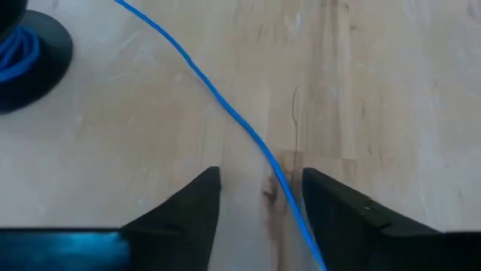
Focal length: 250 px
gripper to the round black disc at (25, 89) move?? left right up down fwd back
Use inches. Answer: left 4.1 inches, up 1.5 inches and forward 0.4 inches
